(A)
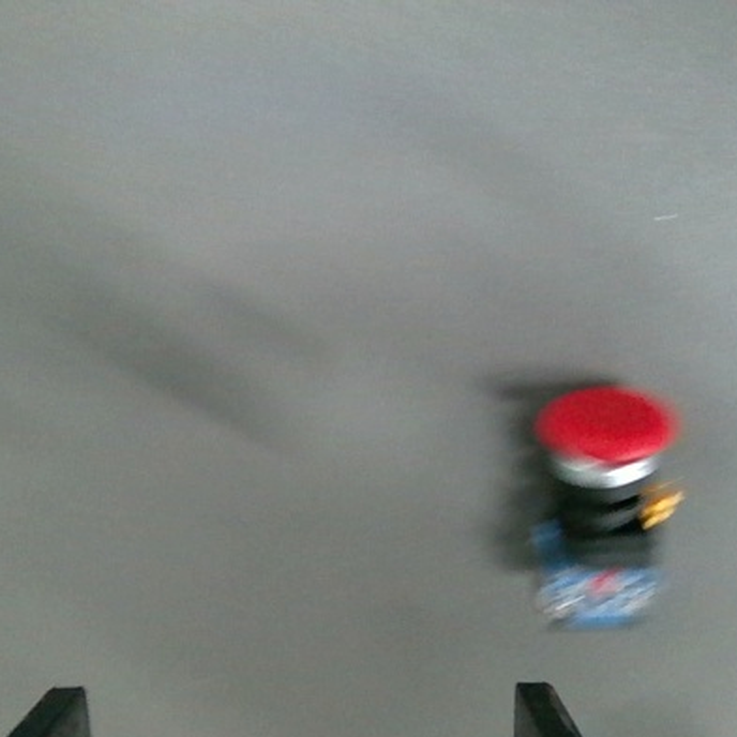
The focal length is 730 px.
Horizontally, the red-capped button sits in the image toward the right.
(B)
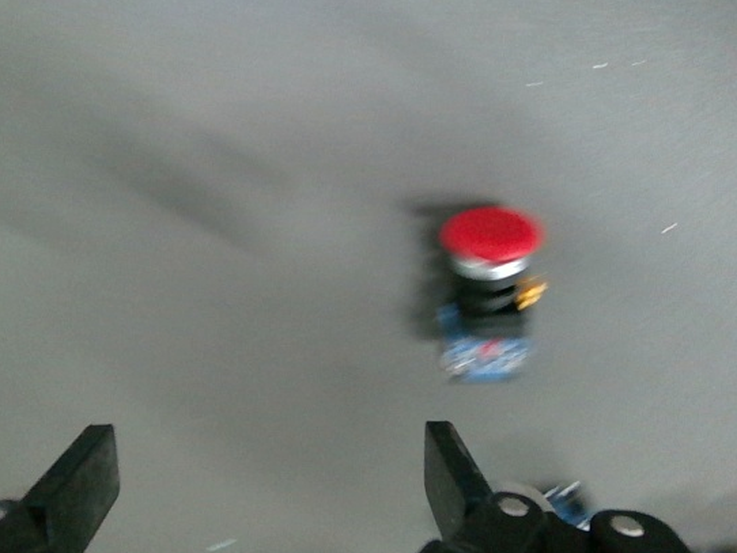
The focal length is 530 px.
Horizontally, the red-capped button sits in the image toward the right.
